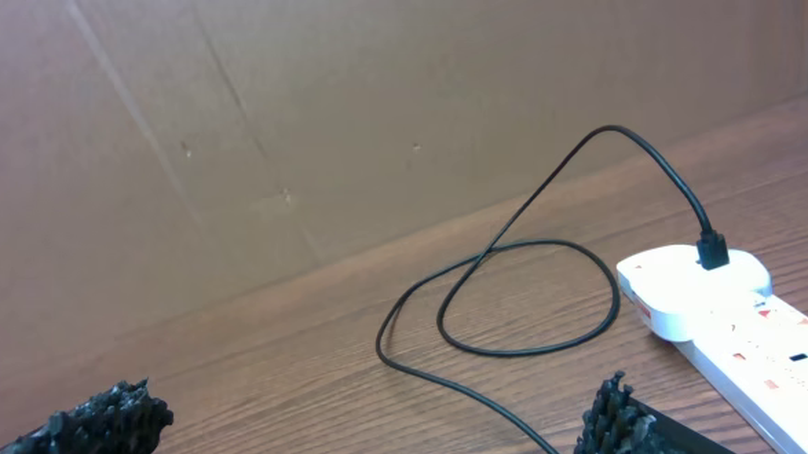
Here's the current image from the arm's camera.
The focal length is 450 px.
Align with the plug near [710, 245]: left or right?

Right

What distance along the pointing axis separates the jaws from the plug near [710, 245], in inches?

Around 6.8 in

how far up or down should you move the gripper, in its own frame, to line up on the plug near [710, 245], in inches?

Down: 1.5 in

